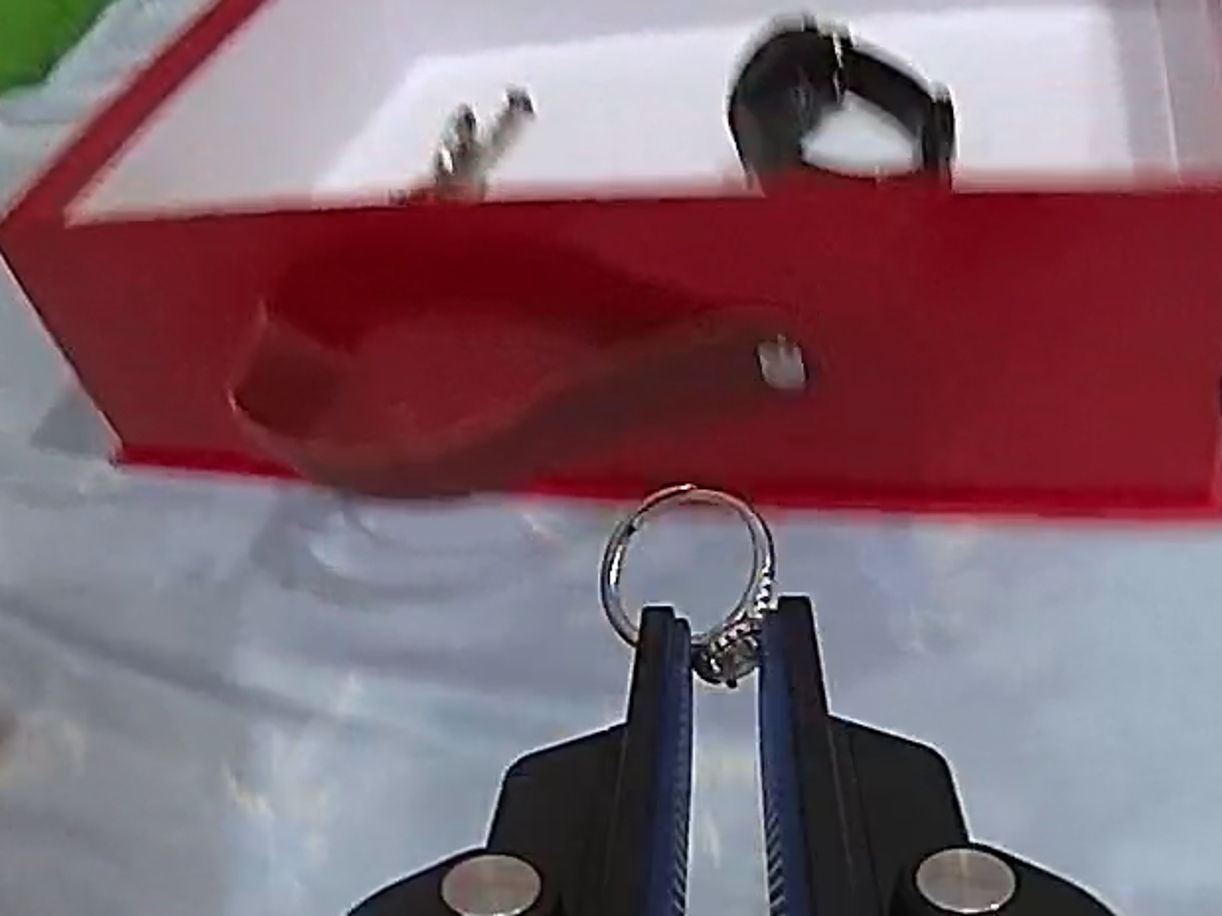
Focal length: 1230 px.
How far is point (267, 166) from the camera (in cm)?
42.9
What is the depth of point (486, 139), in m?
0.441
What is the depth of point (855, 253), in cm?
23.7
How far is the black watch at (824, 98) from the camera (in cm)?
38.2
